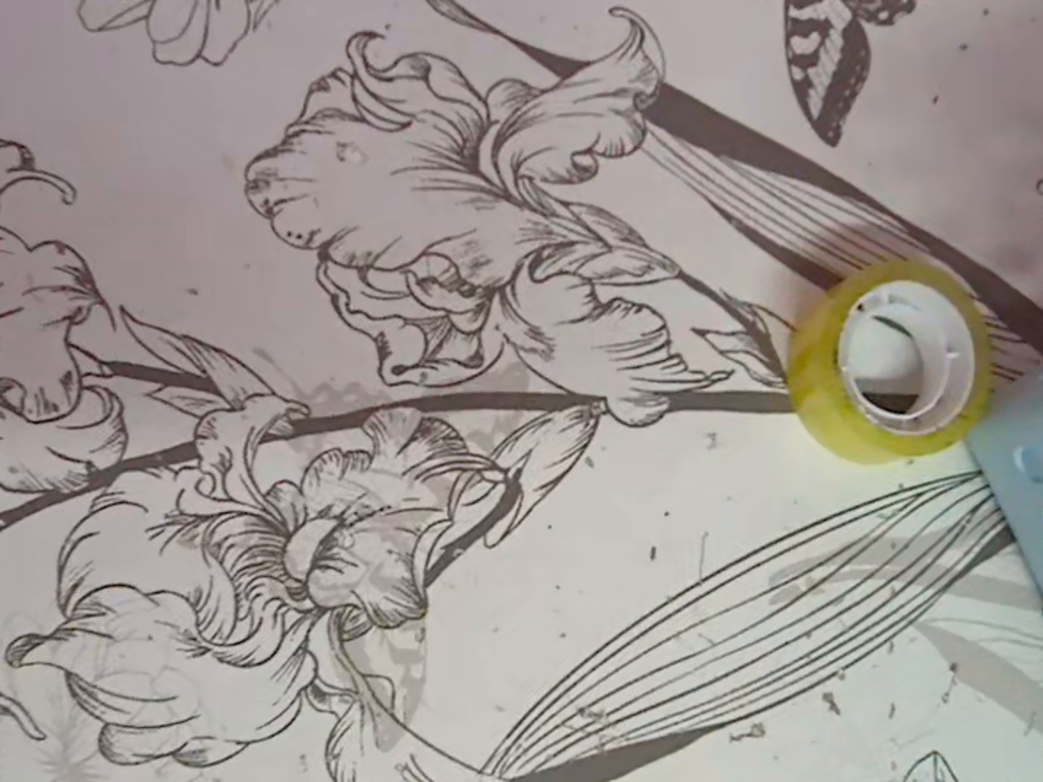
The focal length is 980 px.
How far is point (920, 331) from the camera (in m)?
0.247
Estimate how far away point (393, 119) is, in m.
0.240
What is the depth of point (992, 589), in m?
0.255
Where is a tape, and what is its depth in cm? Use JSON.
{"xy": [891, 350], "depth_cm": 25.5}
